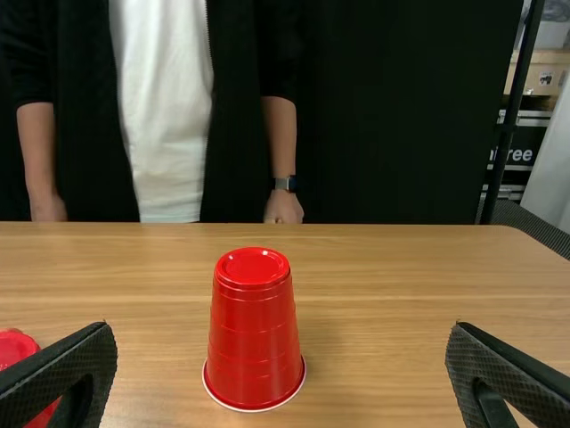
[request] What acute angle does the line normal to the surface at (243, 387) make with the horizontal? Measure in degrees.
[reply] 12°.
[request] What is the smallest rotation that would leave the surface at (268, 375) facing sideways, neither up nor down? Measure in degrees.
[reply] 11°.
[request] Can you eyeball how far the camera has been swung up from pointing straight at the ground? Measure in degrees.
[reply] 67°.
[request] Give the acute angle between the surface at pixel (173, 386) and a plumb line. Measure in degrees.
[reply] 90°.
